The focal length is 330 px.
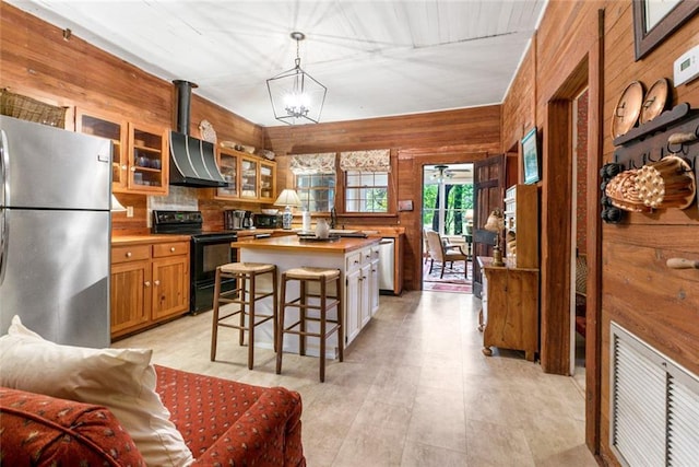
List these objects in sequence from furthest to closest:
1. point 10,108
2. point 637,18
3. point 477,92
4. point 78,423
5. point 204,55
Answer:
point 477,92 → point 204,55 → point 10,108 → point 637,18 → point 78,423

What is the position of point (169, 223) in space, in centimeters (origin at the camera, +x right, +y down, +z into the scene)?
(-222, -12, 404)

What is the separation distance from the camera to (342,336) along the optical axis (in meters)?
2.68

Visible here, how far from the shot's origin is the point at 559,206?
242cm

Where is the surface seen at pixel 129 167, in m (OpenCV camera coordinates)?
(-2.28, -0.68, 3.39)

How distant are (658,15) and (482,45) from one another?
2.34 metres

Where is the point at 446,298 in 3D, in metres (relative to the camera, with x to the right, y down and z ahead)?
(1.43, 0.95, 4.83)

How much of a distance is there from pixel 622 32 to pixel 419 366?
235 centimetres

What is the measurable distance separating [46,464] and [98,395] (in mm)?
241

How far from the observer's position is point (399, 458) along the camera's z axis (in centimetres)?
160

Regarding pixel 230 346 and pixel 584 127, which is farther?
pixel 584 127

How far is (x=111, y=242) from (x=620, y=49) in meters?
3.71

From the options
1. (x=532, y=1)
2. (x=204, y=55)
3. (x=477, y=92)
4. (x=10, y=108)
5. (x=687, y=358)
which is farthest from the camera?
(x=477, y=92)

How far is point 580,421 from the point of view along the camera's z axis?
1896 millimetres

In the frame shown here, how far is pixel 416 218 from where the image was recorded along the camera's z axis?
5.27 meters

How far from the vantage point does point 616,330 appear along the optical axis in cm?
143

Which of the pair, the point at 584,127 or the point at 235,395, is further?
the point at 584,127

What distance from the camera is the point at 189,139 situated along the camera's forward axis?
4141 mm

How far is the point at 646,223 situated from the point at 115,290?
3732 mm

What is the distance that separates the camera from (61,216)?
2.26m

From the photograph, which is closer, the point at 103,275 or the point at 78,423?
the point at 78,423

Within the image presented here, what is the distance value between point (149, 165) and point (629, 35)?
4175mm

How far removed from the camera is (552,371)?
248 centimetres
